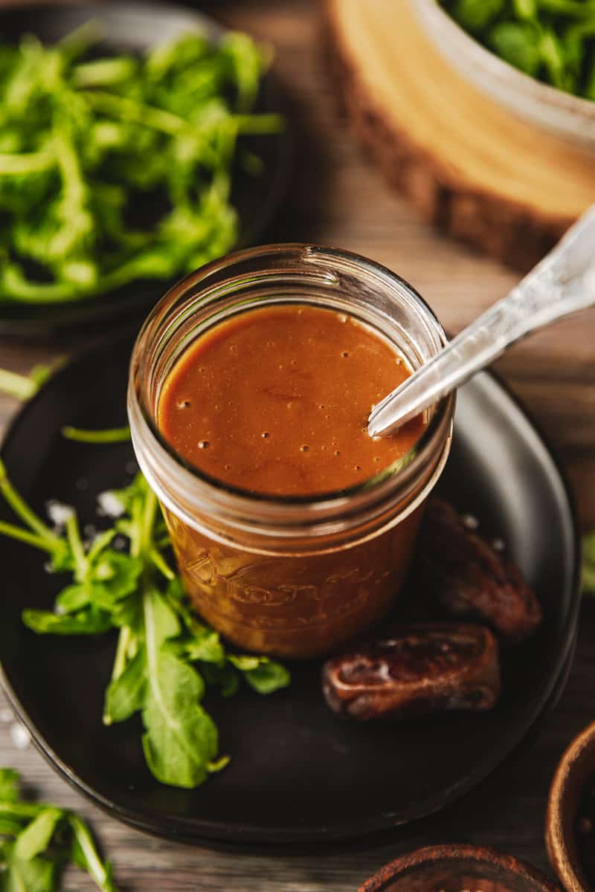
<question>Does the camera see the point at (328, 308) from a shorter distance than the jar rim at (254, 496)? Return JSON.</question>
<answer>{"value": false}</answer>
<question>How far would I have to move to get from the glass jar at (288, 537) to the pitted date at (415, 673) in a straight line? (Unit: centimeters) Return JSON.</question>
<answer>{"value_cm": 6.4}</answer>
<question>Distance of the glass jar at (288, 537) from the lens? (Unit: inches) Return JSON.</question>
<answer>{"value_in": 13.5}</answer>
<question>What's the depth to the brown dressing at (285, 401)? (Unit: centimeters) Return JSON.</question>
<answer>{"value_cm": 36.8}</answer>
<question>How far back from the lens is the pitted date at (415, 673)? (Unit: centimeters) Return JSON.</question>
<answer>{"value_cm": 38.1}</answer>
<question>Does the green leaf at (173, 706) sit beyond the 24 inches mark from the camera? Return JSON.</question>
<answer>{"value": false}</answer>
